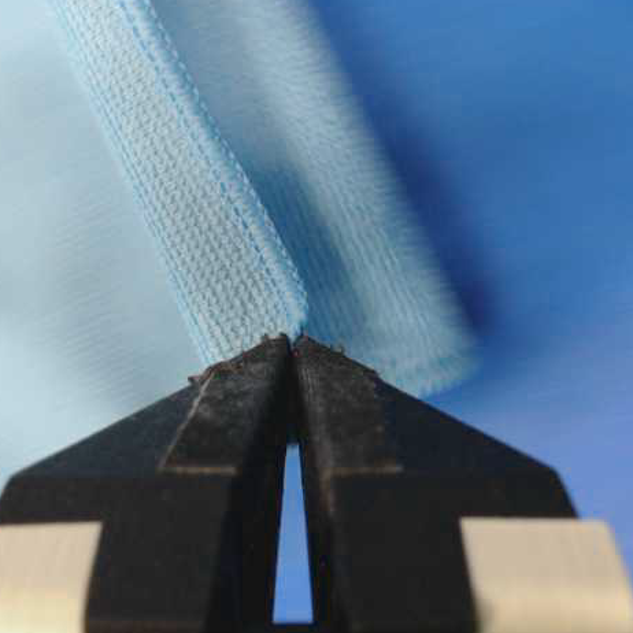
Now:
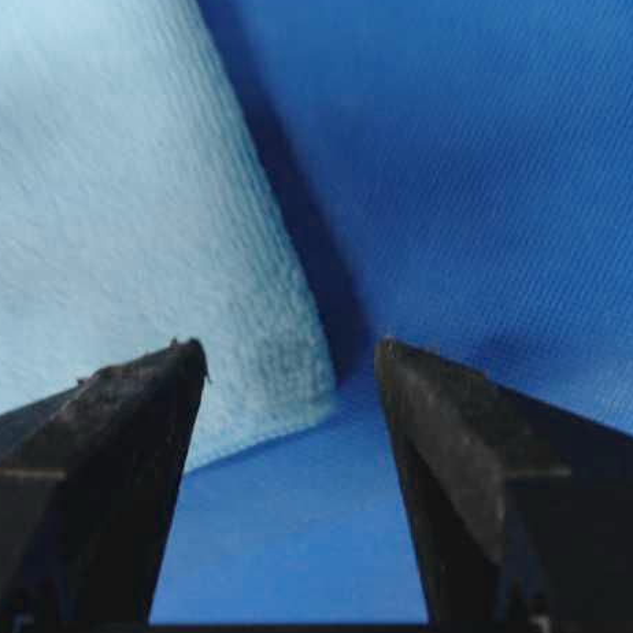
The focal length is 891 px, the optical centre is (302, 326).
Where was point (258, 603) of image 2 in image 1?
out of view
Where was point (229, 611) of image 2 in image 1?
out of view
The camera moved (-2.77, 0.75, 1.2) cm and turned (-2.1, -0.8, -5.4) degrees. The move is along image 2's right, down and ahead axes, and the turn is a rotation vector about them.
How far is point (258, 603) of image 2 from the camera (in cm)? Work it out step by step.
Match in image 1: out of view, so can't triangulate
Depth ≈ 20.4 cm
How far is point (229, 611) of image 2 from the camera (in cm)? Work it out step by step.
Match in image 1: out of view, so can't triangulate
Depth ≈ 20.5 cm
